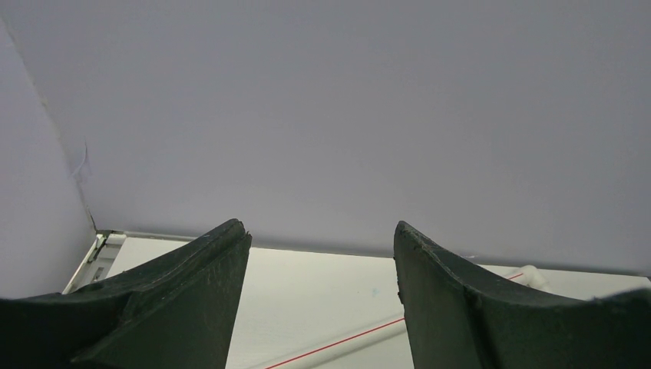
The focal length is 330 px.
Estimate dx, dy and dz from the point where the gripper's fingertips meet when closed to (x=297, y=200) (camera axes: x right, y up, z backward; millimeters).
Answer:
(-49, -3, -405)

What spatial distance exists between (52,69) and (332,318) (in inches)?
19.81

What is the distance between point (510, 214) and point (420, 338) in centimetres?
58.3

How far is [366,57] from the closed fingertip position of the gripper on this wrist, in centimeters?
31.0

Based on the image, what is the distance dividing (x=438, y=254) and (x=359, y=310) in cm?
48.6

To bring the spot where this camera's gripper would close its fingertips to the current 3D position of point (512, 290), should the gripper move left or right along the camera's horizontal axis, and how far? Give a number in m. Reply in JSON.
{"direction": "right", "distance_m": 0.045}

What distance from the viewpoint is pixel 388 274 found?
61.8 centimetres

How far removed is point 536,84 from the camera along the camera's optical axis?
0.434 m

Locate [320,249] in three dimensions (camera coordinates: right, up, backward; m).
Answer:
(-0.019, -0.117, -0.641)

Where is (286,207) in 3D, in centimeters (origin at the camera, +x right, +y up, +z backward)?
(-7.4, -3.3, -56.6)

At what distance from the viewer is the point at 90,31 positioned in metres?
0.369

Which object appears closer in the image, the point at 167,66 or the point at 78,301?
the point at 78,301

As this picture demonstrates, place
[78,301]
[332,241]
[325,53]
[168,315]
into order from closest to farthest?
[78,301]
[168,315]
[325,53]
[332,241]

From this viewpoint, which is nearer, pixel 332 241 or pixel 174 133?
pixel 174 133

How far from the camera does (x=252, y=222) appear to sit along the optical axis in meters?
0.585

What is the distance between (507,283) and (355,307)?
505 mm

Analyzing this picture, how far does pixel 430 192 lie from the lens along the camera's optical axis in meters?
0.555

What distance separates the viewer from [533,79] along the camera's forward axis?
0.428 metres

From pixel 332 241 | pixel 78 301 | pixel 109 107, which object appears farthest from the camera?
pixel 332 241

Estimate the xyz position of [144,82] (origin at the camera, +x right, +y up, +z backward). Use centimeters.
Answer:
(-23.1, 13.2, -41.2)

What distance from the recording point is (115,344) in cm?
6.1

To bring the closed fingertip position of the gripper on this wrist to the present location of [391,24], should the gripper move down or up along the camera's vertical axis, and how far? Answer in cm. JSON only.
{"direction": "up", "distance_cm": 20.3}

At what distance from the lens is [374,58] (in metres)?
0.403

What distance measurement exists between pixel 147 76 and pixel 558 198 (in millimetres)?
666

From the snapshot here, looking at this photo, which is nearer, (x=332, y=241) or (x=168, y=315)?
(x=168, y=315)

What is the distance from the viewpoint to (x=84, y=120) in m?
0.443

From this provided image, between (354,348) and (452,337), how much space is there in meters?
0.469
